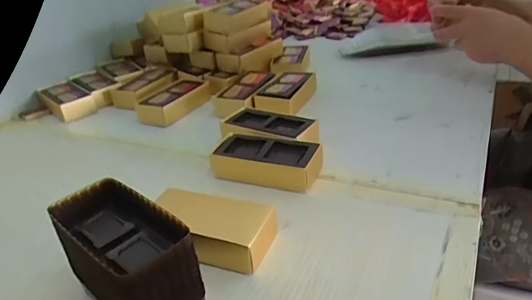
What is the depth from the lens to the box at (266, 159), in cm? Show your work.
Opposite edges: (210, 156), (321, 169)
True size parallel to the image plane ≈ 12.5 cm
Size in the image = √((321 - 210)² + (169 - 156)²) = 112 px
Focal length ≈ 440 px
Distance from the camera = focal length · true size / size in the image = 440 · 12.5 / 112 = 49.1 cm
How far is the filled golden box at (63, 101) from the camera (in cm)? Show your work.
Opposite edges: (47, 108), (91, 93)
True size parallel to the image plane ≈ 7.7 cm
Size in the image = √((91 - 47)² + (108 - 93)²) = 46 px
Distance from the camera = focal length · true size / size in the image = 440 · 7.7 / 46 = 73.7 cm
